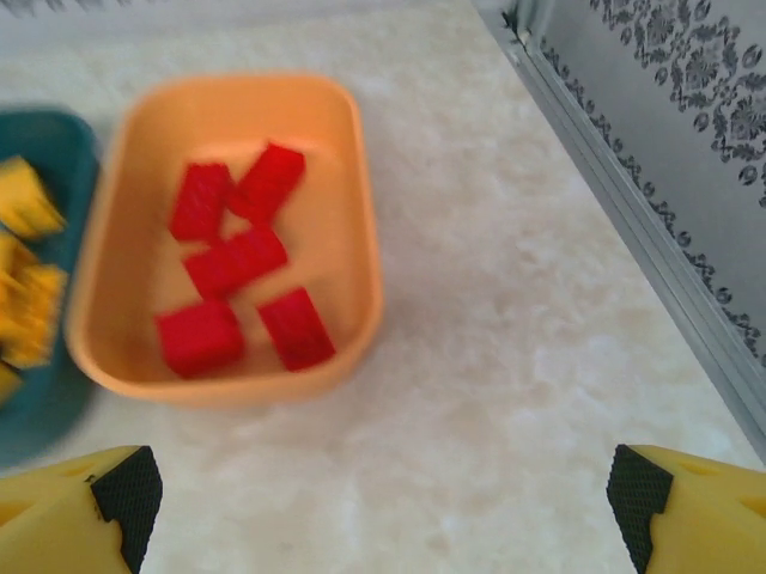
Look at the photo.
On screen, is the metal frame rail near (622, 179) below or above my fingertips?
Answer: above
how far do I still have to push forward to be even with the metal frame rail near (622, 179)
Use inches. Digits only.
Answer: 14.2
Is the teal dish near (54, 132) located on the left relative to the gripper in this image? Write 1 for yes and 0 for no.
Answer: 1
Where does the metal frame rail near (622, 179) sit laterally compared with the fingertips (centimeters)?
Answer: right: 22.0
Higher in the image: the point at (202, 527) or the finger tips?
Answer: the finger tips
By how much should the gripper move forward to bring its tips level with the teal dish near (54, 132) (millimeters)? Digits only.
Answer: 281
